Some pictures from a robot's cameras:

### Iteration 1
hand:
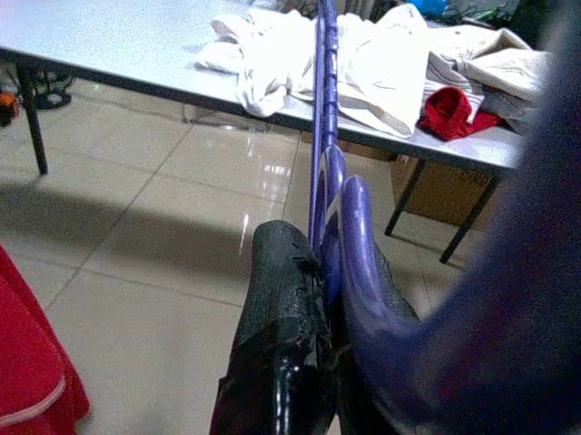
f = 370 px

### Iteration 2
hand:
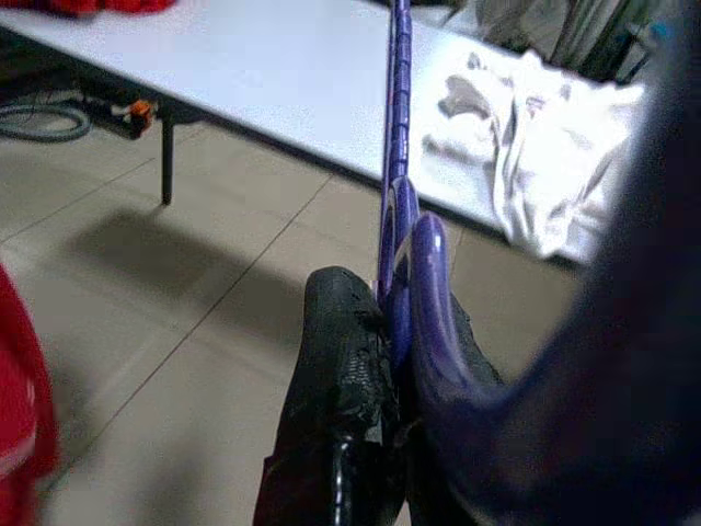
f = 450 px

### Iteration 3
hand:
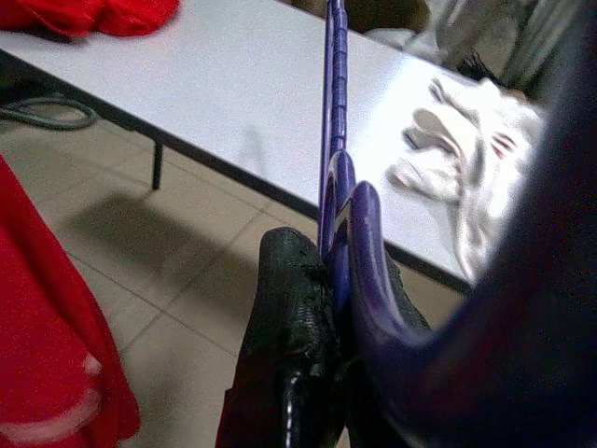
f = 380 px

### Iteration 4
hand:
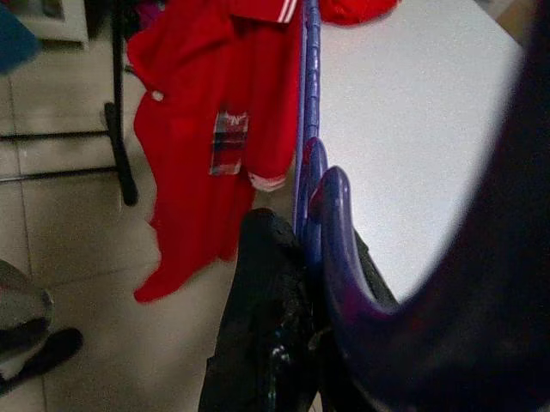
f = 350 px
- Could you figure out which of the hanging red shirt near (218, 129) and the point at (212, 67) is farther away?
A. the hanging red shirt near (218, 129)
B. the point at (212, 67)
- A. the hanging red shirt near (218, 129)
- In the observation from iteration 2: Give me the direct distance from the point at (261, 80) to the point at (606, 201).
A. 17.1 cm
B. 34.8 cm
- B. 34.8 cm
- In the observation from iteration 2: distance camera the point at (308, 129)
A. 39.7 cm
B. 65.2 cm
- A. 39.7 cm
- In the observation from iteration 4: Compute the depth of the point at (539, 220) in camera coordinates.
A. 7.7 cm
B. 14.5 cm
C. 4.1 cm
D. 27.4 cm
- C. 4.1 cm
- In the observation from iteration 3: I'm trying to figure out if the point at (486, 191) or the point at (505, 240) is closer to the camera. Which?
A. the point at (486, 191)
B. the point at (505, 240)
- B. the point at (505, 240)
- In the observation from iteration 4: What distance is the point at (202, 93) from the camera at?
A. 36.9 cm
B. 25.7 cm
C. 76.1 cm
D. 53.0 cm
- A. 36.9 cm
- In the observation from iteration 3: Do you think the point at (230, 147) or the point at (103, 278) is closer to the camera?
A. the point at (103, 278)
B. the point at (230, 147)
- B. the point at (230, 147)
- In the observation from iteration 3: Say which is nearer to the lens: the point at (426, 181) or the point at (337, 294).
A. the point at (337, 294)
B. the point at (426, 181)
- A. the point at (337, 294)
